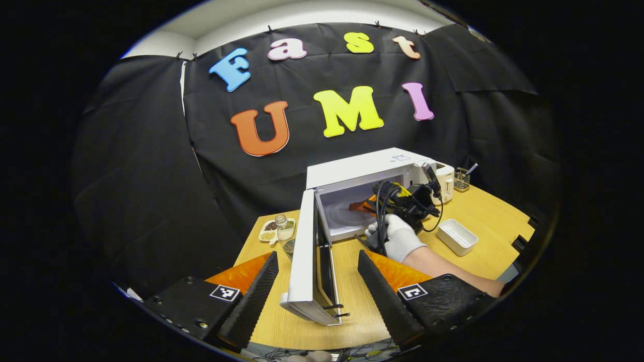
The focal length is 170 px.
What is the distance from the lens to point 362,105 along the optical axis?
31.85 inches

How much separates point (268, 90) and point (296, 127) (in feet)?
0.934

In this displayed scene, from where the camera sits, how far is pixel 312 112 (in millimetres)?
792

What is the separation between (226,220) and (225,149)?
44.9 cm

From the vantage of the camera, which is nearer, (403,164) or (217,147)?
(403,164)

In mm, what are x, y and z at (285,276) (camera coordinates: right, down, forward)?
(-108, 324, 409)

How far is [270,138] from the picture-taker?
31.01 inches

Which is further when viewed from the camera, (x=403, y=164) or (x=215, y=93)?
(x=215, y=93)

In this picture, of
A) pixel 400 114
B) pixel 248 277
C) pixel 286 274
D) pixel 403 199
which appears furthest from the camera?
pixel 400 114

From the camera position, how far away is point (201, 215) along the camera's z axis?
0.675 m

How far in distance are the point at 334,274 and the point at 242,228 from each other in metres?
0.707

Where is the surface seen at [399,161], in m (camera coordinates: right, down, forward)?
(0.254, -0.072, 0.498)

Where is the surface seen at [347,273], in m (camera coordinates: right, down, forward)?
(0.071, 0.294, 0.390)

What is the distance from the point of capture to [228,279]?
0.268 ft

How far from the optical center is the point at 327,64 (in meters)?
0.707

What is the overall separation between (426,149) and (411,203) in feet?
2.635

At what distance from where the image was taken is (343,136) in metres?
0.848

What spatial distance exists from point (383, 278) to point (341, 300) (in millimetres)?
337

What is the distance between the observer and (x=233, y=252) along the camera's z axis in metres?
0.809

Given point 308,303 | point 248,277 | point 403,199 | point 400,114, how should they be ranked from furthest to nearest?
point 400,114
point 403,199
point 308,303
point 248,277

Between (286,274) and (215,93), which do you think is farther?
(215,93)

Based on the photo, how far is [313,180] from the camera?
49.3cm

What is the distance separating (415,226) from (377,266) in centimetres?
25.0
